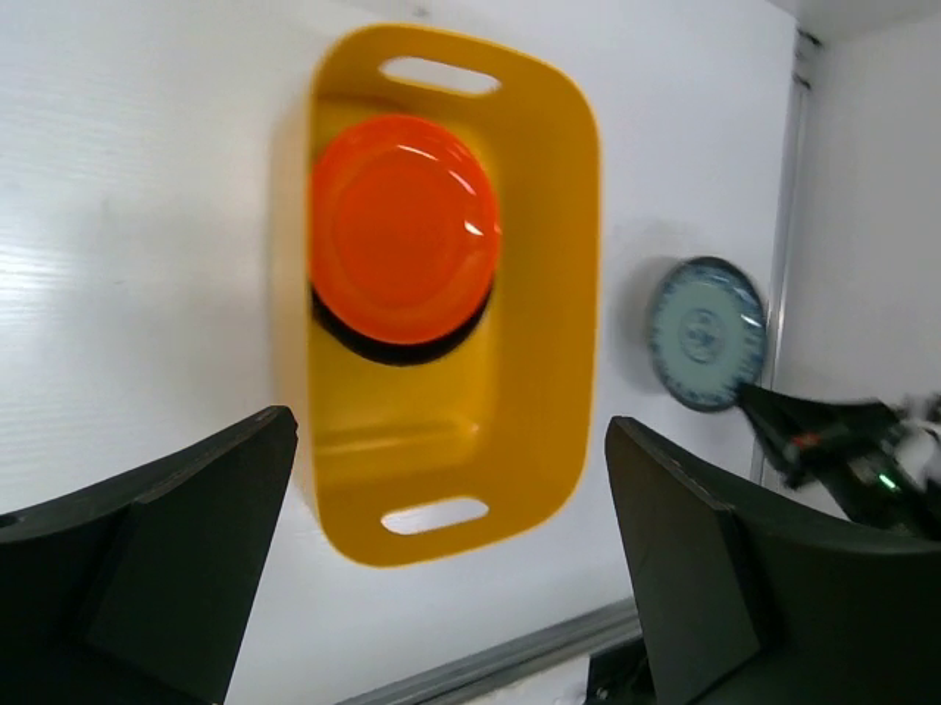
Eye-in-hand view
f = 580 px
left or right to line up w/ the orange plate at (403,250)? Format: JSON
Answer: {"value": "left"}
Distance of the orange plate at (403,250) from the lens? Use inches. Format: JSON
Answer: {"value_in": 16.0}
